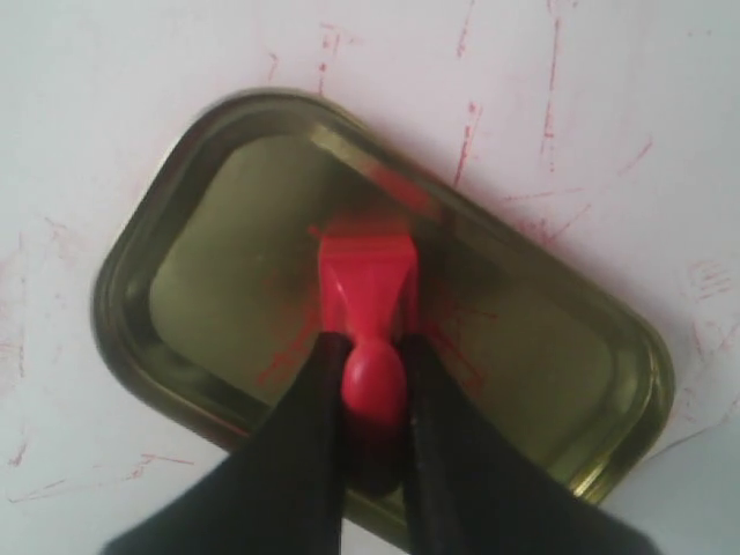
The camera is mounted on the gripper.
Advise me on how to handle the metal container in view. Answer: Lift it by its rim and avoid touching the red smears, which may come off.
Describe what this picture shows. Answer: A dark gripper holds a red object with a rounded handle over a shallow, gold-coloured metal tray or lid with rounded corners, with red marks scattered around it.
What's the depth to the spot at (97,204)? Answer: approx. 12.6cm
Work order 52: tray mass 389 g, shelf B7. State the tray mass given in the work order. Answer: 389 g
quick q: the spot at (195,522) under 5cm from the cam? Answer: nope
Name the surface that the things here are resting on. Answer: A white surface with red marks
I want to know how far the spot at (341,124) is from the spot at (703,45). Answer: approx. 7.7cm
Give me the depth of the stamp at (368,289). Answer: approx. 10.3cm
